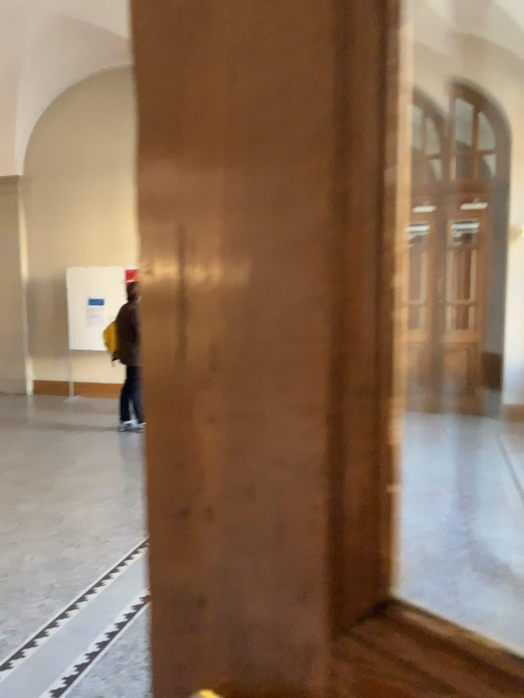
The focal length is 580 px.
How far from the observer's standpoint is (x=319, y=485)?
0.24 m

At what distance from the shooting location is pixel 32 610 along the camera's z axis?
290 centimetres

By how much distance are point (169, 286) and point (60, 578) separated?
3349 mm

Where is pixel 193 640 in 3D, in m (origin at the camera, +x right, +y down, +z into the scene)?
(-0.04, 0.16, 0.31)

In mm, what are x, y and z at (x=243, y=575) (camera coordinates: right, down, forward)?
(-9, 112, 275)

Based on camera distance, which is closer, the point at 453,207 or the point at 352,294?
the point at 352,294

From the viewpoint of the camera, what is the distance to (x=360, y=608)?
9.3 inches

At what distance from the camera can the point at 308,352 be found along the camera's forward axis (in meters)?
0.24

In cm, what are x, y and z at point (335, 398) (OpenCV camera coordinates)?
(3, 2, 24)

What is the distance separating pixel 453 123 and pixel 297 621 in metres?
1.69

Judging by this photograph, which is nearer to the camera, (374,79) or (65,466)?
(374,79)

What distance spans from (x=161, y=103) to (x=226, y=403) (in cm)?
16

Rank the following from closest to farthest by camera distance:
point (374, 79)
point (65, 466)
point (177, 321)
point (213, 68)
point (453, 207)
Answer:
point (374, 79) → point (213, 68) → point (177, 321) → point (453, 207) → point (65, 466)

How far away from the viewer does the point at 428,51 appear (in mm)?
1581

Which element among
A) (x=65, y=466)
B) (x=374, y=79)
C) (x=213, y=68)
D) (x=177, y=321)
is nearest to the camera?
(x=374, y=79)

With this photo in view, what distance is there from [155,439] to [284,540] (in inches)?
4.0

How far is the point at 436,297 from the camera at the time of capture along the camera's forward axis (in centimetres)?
169

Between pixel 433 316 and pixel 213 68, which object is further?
pixel 433 316

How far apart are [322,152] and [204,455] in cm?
16

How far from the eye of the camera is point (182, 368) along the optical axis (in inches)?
11.6

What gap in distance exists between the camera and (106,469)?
4.86 m

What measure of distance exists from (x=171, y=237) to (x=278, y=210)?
74 millimetres

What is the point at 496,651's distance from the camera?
19 centimetres
